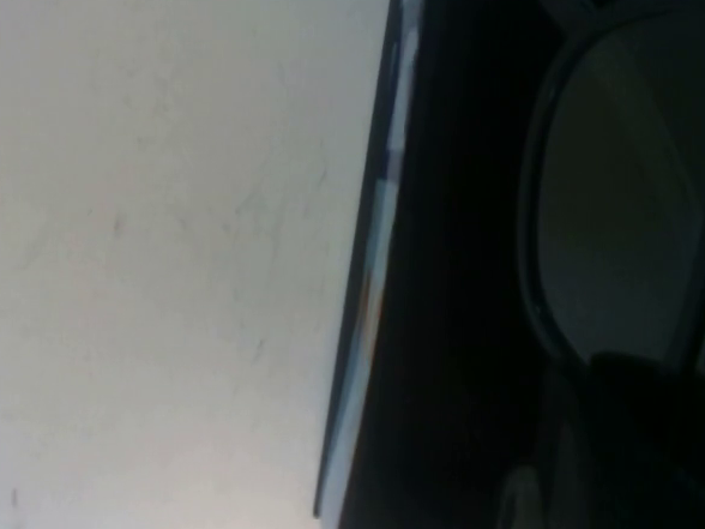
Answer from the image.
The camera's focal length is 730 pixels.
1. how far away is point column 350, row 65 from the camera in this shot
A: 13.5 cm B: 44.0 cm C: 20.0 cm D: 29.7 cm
C
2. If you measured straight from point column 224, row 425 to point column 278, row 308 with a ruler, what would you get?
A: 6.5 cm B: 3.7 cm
B
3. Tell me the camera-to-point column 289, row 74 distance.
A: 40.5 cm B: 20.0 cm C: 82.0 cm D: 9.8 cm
B
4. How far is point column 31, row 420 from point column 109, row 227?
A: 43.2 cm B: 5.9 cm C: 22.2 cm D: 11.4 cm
B
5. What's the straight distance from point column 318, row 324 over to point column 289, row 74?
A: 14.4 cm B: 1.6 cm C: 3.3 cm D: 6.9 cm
D
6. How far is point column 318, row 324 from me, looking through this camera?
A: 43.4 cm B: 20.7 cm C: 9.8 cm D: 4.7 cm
B
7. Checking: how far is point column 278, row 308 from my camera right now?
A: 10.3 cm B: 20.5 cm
B
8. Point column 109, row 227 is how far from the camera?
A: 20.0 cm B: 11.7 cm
A
